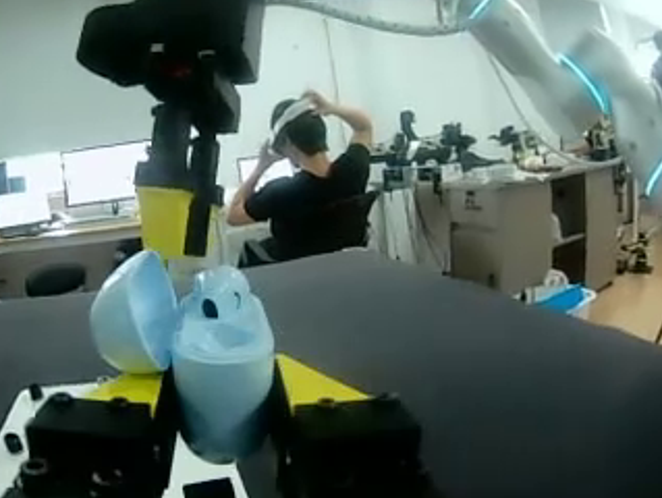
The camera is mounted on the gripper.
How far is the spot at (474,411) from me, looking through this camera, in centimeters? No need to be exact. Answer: The z-distance from the camera to the spot at (474,411) is 26 cm.
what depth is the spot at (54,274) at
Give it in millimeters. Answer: Along the camera's viewing axis, the spot at (54,274) is 1606 mm out.
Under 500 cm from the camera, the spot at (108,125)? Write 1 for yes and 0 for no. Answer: 1
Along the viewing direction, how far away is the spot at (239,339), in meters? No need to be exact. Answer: The spot at (239,339) lies at roughly 0.10 m from the camera.
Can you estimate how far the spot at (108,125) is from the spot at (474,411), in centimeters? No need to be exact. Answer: Measured point to point, the spot at (474,411) and the spot at (108,125) are 264 cm apart.
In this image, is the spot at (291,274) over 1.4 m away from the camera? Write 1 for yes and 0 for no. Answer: 0
